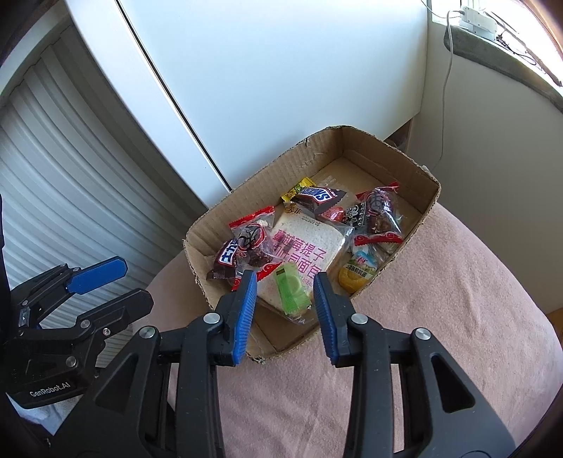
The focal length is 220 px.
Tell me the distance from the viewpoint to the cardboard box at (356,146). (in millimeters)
The cardboard box at (356,146) sits about 280 mm away.

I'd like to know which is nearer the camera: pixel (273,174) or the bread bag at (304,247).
The bread bag at (304,247) sits closer.

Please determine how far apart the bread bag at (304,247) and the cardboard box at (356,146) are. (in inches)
They're about 6.7 in apart.

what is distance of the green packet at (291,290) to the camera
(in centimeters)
It's 18.5 cm away.

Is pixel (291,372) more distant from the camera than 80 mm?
yep

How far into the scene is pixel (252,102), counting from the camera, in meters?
The depth is 0.233 m.

